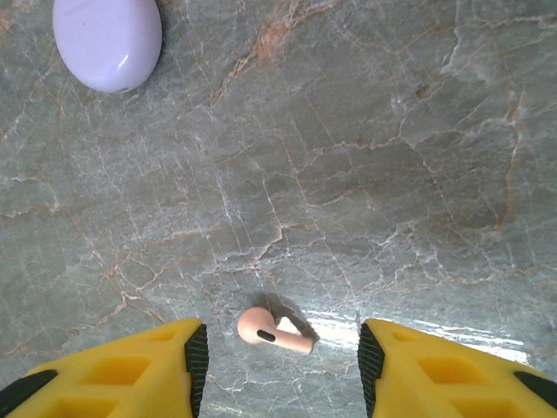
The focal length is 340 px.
From the lens, the table near (365, 174) is about 12.1 centimetres away.
Straight-line distance, the loose bud near (272, 331) to the closed lilac case near (108, 42): 13.2 centimetres.
Of the loose bud near (272, 331) and the surface at (130, 333), nearest the camera position is the loose bud near (272, 331).
